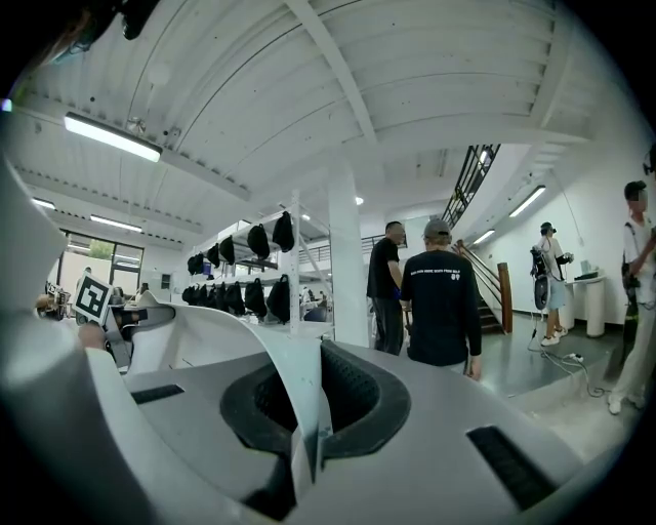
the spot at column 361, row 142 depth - 135 cm
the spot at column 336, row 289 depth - 123 cm
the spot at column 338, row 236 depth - 131 cm
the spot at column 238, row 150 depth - 138 cm
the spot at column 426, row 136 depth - 106 cm
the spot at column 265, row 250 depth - 104 cm
